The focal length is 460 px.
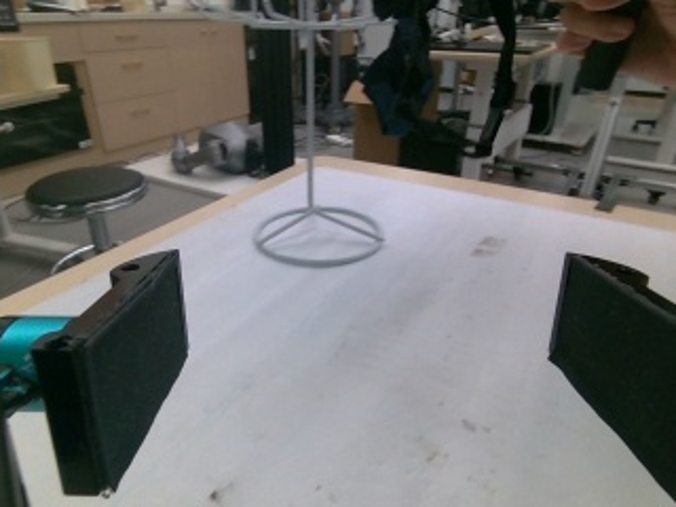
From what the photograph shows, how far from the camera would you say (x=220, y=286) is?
0.401 metres

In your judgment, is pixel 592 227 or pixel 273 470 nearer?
pixel 273 470

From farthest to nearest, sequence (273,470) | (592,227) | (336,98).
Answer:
(336,98) → (592,227) → (273,470)

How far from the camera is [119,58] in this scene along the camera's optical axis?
8.472 feet

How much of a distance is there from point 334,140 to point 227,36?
1033mm

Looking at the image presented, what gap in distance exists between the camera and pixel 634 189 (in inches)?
99.46

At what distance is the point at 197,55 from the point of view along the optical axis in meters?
3.010

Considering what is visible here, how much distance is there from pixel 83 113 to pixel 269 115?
63.90 inches

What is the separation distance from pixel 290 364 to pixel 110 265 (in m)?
0.238

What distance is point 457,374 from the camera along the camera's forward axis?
30.8 centimetres

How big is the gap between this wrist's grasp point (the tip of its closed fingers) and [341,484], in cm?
16.5

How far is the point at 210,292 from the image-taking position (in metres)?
0.392

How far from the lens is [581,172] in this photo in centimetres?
254.7

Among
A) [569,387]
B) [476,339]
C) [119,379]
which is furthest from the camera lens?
[476,339]

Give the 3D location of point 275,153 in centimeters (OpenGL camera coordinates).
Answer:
(-21.3, 34.2, -155.9)

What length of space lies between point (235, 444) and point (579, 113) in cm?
400.4

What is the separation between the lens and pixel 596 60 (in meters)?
0.316

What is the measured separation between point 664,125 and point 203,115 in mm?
3097

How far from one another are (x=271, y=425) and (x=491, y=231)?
0.340m

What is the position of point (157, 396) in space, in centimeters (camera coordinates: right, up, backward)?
(-3.2, -2.5, -8.0)

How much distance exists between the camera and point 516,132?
8.400 ft

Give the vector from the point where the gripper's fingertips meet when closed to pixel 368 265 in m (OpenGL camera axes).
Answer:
(0.023, -0.004, -0.323)

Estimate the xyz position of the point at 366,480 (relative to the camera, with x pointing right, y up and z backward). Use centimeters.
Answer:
(1.5, -11.8, -23.7)

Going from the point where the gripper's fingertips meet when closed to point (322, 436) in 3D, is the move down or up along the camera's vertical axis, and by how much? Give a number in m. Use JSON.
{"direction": "down", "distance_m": 0.097}

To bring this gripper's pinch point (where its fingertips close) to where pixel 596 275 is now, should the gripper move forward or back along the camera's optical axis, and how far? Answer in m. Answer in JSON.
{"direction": "back", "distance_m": 0.028}

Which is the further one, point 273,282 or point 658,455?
point 273,282

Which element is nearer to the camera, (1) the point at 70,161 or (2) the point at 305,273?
(2) the point at 305,273
